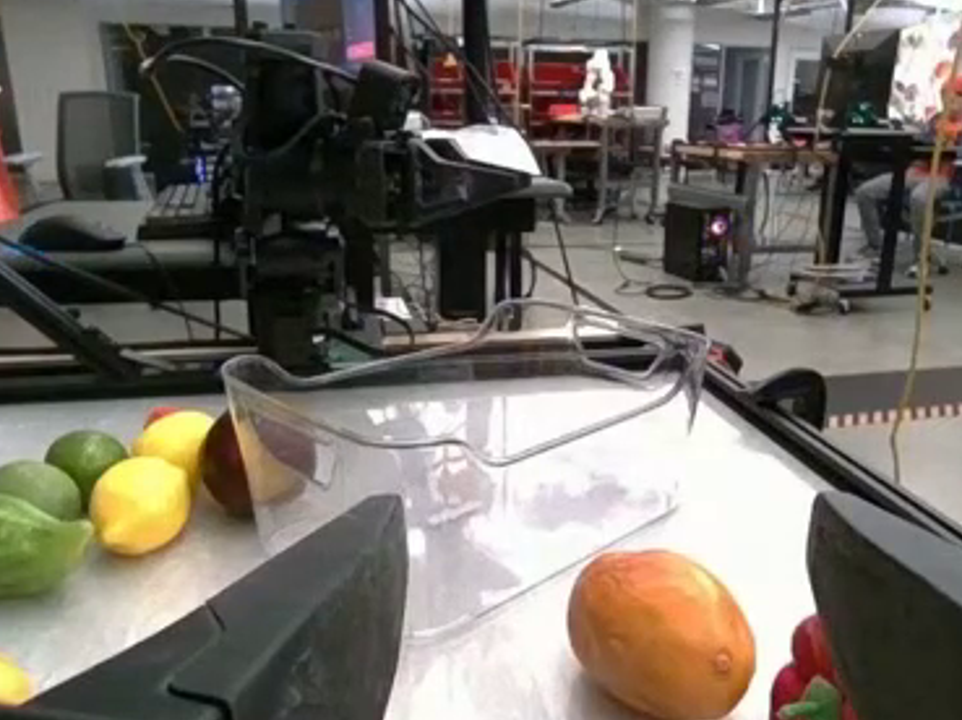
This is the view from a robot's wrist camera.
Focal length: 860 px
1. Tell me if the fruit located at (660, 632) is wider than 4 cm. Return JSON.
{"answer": true}
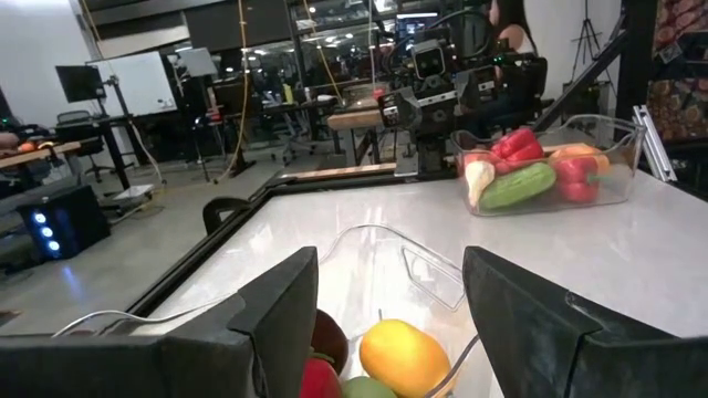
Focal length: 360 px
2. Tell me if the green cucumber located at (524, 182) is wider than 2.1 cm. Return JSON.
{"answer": true}
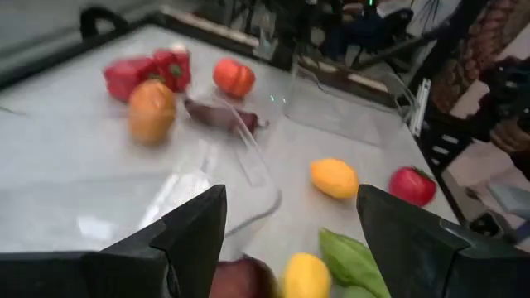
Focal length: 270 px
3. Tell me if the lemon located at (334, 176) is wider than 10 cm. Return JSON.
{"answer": false}
